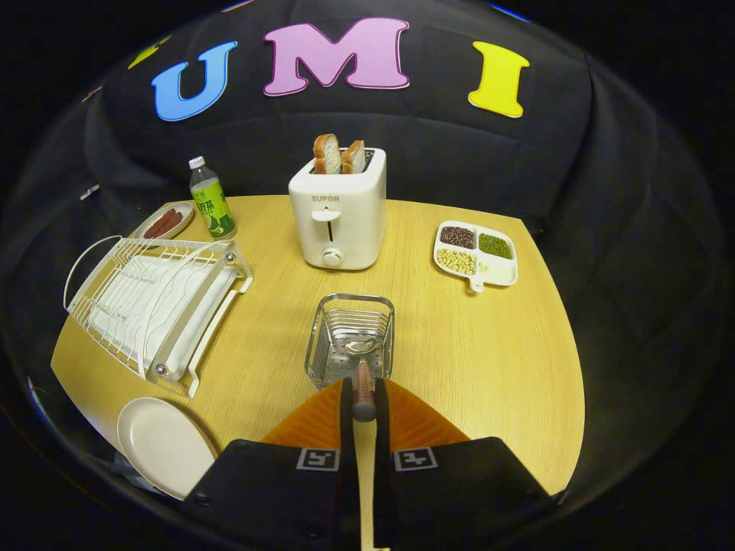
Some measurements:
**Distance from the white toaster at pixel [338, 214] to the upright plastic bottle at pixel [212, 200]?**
approx. 27.8 cm

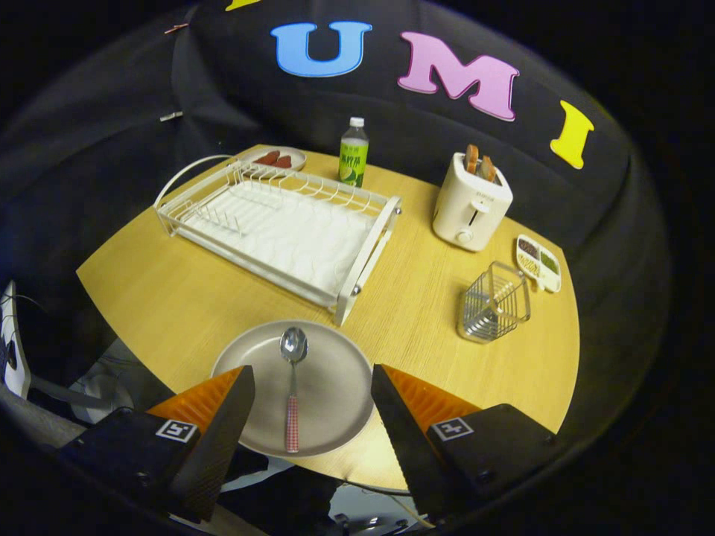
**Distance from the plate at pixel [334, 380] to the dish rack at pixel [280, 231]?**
approx. 29.9 cm

